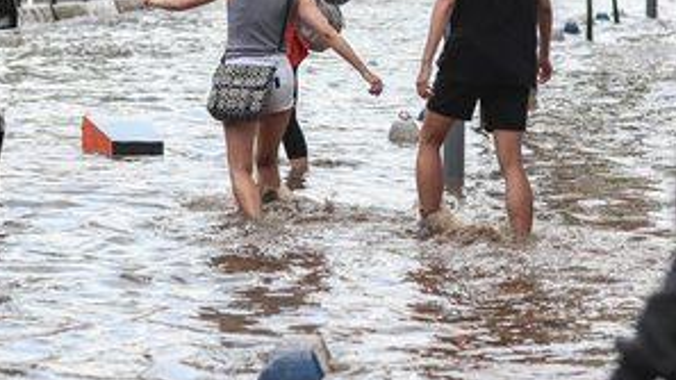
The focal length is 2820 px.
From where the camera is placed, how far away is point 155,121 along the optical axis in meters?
20.4

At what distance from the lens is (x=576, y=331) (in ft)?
32.7

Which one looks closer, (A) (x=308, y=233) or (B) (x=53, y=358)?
(B) (x=53, y=358)

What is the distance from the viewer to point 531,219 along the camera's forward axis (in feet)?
41.8

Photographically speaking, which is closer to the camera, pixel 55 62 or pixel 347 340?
pixel 347 340

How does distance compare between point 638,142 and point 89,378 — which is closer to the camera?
point 89,378

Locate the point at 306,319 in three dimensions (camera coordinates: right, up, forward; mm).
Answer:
(-115, -466, 10135)

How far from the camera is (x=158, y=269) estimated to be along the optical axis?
457 inches

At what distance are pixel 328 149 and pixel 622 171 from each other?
2317 millimetres

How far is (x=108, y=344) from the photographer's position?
9382mm

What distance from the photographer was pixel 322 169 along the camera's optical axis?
16.7 m

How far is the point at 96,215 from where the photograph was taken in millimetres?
13861

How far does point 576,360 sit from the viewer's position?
9231mm

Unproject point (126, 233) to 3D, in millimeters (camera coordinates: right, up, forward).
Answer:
(-980, -200, 13036)

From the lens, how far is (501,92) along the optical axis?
40.1 feet

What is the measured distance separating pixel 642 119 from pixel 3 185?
24.3ft

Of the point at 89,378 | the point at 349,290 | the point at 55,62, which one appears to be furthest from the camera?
the point at 55,62

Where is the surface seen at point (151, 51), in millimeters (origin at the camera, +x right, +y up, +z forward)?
(-2033, 1512, 30625)

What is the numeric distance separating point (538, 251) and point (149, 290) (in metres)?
2.16

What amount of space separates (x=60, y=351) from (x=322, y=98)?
563 inches

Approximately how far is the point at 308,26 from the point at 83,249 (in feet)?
4.99

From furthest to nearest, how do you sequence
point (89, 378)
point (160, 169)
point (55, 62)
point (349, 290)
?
point (55, 62), point (160, 169), point (349, 290), point (89, 378)

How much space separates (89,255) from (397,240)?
4.86 ft
